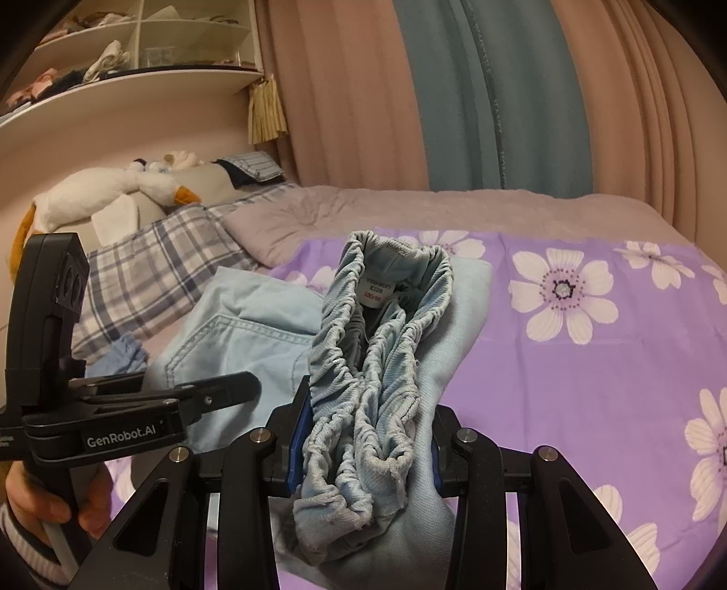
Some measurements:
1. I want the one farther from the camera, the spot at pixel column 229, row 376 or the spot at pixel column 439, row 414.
Farther: the spot at pixel column 229, row 376
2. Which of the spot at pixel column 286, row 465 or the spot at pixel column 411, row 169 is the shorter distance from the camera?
The spot at pixel column 286, row 465 is nearer.
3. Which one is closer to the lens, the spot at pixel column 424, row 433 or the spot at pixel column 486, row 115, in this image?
The spot at pixel column 424, row 433, it seems.
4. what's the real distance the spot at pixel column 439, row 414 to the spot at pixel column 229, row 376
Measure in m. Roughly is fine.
Best guess: 0.12 meters.
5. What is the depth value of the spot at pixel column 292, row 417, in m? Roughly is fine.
About 0.09 meters.
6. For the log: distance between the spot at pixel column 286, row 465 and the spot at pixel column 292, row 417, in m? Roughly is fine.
I'd say 0.02 meters.
